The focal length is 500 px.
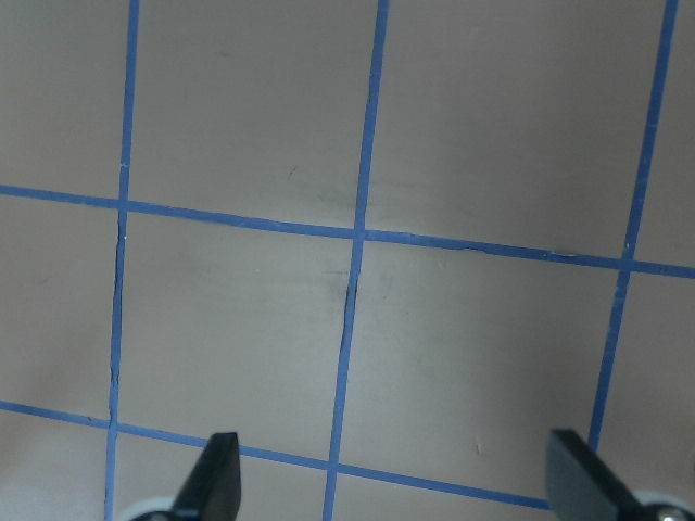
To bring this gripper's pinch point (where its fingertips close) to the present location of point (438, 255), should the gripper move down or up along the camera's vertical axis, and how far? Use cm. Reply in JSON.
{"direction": "up", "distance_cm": 6.2}

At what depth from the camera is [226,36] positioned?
0.471m

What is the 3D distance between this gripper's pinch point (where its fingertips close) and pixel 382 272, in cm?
32.0

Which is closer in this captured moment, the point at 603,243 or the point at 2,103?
the point at 603,243

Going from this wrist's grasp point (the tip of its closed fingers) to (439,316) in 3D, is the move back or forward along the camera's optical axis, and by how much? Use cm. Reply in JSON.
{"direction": "forward", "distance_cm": 31.3}

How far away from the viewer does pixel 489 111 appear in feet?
1.462

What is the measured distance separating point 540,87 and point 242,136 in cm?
27.4

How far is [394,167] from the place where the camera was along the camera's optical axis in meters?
0.463

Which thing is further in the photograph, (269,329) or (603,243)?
(269,329)

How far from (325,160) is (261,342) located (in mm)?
191

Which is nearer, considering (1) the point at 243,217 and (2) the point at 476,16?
(2) the point at 476,16

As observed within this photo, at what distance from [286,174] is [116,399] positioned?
302 mm

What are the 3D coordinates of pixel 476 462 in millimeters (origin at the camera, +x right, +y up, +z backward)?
(120, -197, -486)

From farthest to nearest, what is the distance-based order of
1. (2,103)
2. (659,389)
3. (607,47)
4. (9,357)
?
(9,357) > (2,103) > (659,389) > (607,47)

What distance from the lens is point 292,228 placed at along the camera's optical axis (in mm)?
483

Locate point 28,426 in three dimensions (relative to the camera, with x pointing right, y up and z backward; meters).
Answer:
(-0.358, -0.184, -0.553)

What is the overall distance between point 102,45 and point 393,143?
302mm

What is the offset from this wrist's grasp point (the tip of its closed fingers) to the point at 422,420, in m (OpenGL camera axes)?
(0.057, -0.098, -0.328)

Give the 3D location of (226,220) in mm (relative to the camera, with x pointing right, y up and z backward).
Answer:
(-123, 38, -492)

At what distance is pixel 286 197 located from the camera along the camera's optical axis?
18.93 inches

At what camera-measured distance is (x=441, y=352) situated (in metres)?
0.478

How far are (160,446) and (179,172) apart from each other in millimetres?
290

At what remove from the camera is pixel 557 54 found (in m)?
0.432

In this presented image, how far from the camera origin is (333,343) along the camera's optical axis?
491 mm

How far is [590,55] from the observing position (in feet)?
1.406

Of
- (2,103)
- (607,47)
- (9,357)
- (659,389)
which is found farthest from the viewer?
(9,357)

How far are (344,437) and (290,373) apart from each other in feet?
0.275
